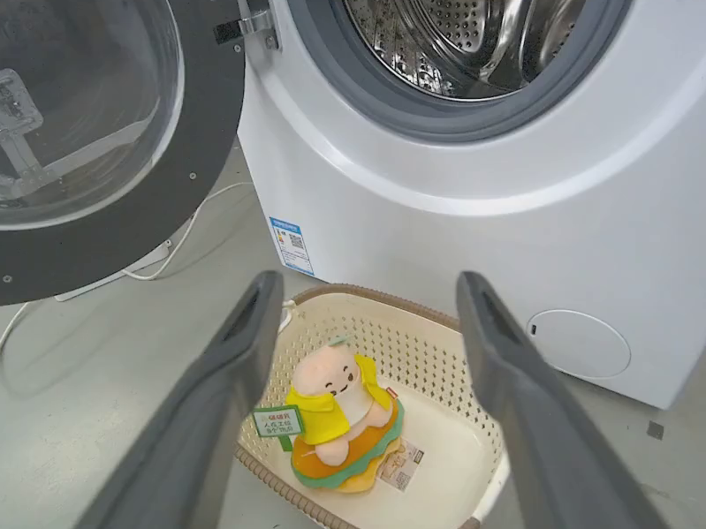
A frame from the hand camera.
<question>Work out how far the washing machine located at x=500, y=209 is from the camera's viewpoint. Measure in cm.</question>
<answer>45.7 centimetres</answer>
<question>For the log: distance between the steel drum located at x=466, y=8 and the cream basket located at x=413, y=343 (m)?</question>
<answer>0.564 metres</answer>
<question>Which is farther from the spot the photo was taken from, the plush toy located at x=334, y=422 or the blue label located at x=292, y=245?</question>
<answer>the blue label</answer>
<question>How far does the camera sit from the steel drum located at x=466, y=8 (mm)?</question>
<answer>708 millimetres</answer>
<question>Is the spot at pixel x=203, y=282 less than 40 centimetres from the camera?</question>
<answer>no</answer>
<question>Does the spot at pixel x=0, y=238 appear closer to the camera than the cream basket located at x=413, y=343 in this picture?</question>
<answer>yes</answer>
